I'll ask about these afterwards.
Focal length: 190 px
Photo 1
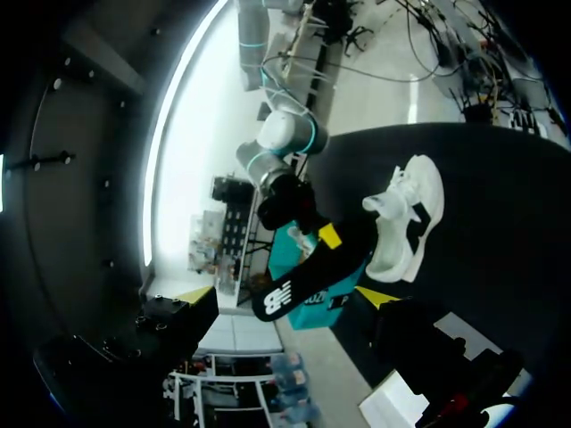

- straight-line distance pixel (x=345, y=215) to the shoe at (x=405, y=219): 0.33 m
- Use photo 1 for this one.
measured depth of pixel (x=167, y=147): 2.57 m
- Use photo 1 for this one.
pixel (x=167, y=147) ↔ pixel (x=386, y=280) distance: 3.42 m
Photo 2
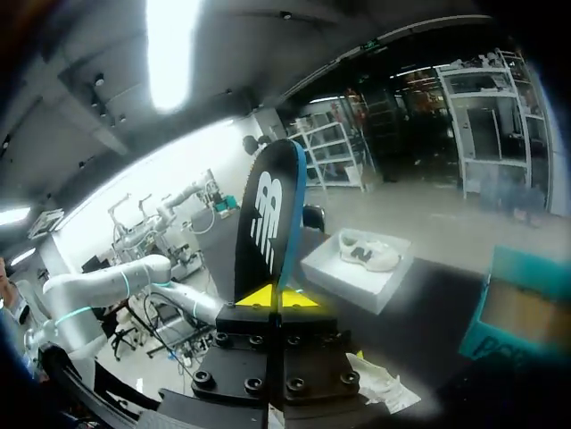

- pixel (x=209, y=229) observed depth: 2.28 m
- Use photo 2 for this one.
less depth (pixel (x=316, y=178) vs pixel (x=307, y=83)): pixel (x=307, y=83)
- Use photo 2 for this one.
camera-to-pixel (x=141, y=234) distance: 1.39 m
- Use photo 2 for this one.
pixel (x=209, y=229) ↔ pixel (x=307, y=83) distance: 3.72 m
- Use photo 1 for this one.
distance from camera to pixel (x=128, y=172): 2.21 m
